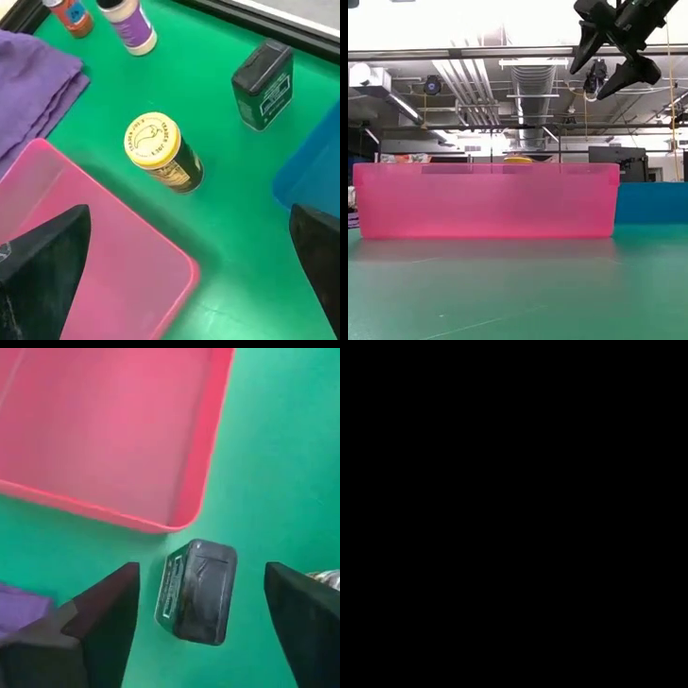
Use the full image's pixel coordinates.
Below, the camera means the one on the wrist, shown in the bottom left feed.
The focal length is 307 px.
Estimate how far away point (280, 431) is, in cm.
31.2
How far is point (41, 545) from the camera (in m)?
0.244
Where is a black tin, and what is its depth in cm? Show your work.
Position in the image: (195, 591)
Endpoints: (187, 640), (204, 539)
Span in the image = √((204 - 187)² + (640 - 539)²) = 102 px
True span ≈ 5.8 cm
Distance from the camera = focal length × true span / span in the image = 307 × 5.8 / 102 = 17.5 cm
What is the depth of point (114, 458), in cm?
27.0
